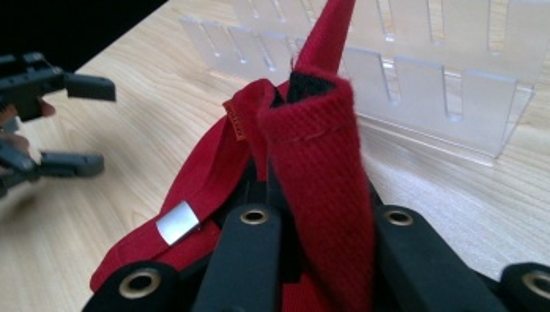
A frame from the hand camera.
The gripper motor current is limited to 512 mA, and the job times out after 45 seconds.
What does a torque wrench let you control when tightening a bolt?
How much torque is applied
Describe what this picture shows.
A black gripper is at a folded red fabric item on a light wooden table, with a clear slotted plastic rack behind it and another black gripper at the left.
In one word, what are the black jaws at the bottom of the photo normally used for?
Gripping
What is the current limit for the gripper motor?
The gripper motor current is limited to 512 mA.
distance the white tag located at column 180, row 222 and the surface at column 372, row 81
Measure in inches.
6.2 in
nearer the camera? the white tag located at column 180, row 222 or the surface at column 11, row 238
the white tag located at column 180, row 222
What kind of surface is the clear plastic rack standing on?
A light wood-grain tabletop
Could you work out the distance between the surface at column 297, row 218 and the surface at column 254, row 213, in inches?
0.4 in
